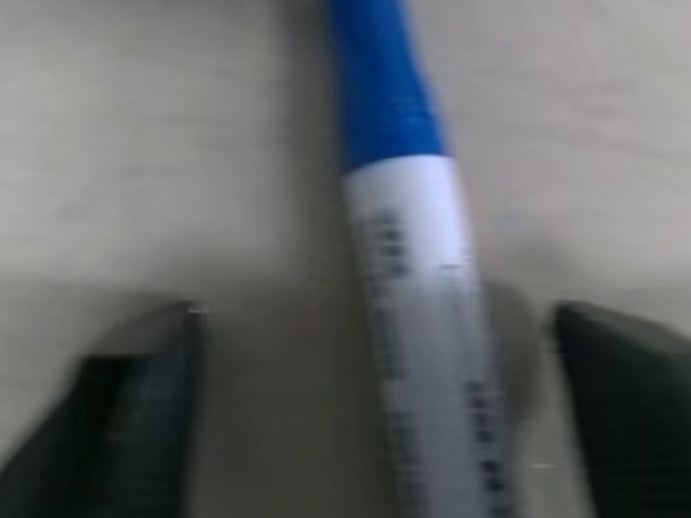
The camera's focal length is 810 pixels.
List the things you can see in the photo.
A white marker with a blue end, two dark gripper fingers and a pale grey surface are in view.
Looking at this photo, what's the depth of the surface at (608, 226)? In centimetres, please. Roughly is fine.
The depth of the surface at (608, 226) is 11 cm.
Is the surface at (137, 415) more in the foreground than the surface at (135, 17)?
Yes.
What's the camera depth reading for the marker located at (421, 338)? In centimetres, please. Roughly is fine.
Seen from the camera, the marker located at (421, 338) lies at a depth of 9 cm.
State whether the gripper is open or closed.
The gripper is open, with its two fingers held apart.
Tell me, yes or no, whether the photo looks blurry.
Yes, the photo looks blurry.
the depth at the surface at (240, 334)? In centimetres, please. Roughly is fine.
The surface at (240, 334) lies at roughly 10 cm from the camera.
